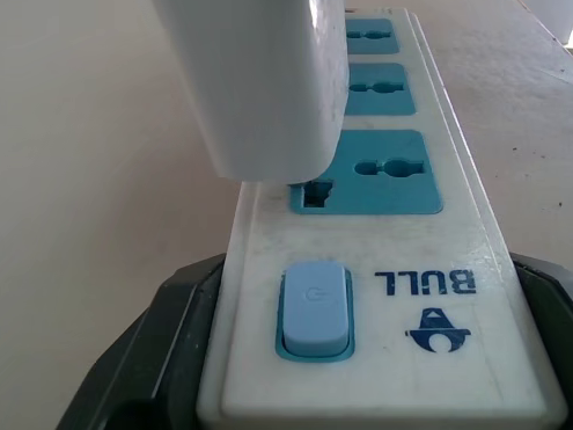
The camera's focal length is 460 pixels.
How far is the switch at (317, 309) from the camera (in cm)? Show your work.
Real size ≈ 1.1 cm
Edge pixels: (281, 309), (349, 309)
Size in pixels = 349 - 281 = 68 px
Distance = focal length × real size / size in pixels = 460 × 1.1 / 68 = 7.4 cm
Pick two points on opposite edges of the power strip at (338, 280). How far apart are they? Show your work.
Real size ≈ 6.1 cm
Edge pixels: (213, 328), (495, 222)
Size in pixels = √((495 - 213)² + (328 - 222)²) = 301 px
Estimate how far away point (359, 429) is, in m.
0.070
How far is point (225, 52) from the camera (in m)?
0.068
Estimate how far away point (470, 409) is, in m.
0.067
